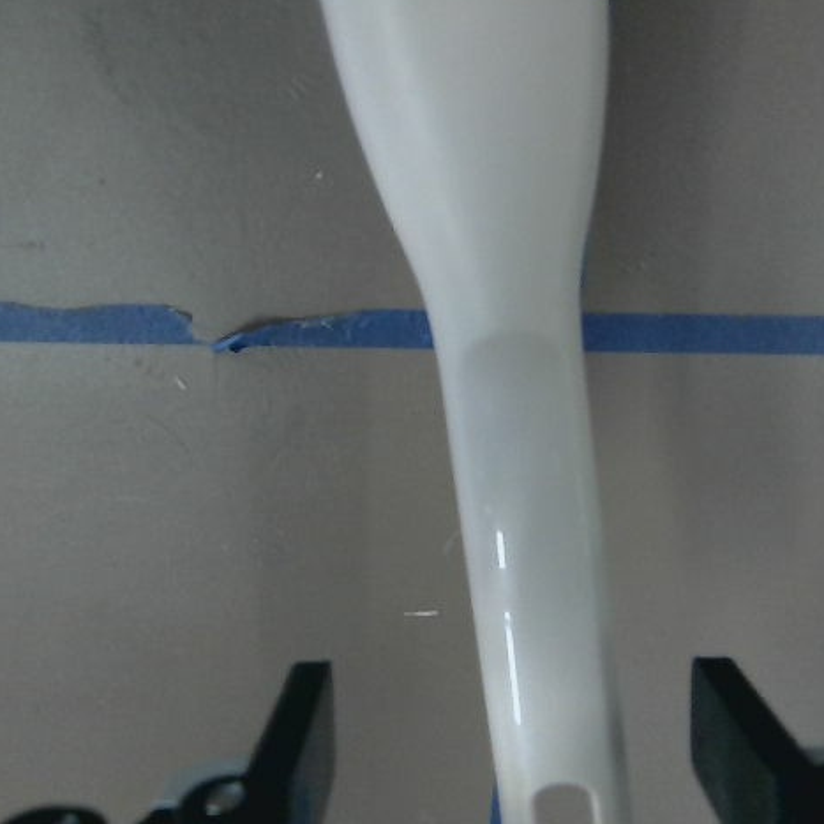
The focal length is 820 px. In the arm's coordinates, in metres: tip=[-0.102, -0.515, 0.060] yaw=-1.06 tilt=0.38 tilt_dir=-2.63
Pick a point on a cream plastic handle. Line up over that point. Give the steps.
Cream plastic handle: at (471, 74)
Going straight down, the gripper lands at: (512, 701)
Offset right in the image ≈ -0.008 m
Offset up in the image ≈ 0.115 m
Image right, in the arm's axes = (cos(yaw), sin(yaw)) = (cos(-1.06), sin(-1.06)) = (0.489, -0.872)
Image up, in the arm's axes = (-sin(yaw), cos(yaw)) = (0.872, 0.489)
Move = offset right * image right + offset up * image up = -0.008 * (0.489, -0.872) + 0.115 * (0.872, 0.489) = (0.096, 0.063) m
New position = tip + move = (-0.102, -0.515) + (0.096, 0.063) = (-0.006, -0.452) m
Length of the move = sqrt(0.096^2 + 0.063^2) = 0.115 m
Lined up to begin with (within 0.02 m)? 0.115 >= 0.02, so no
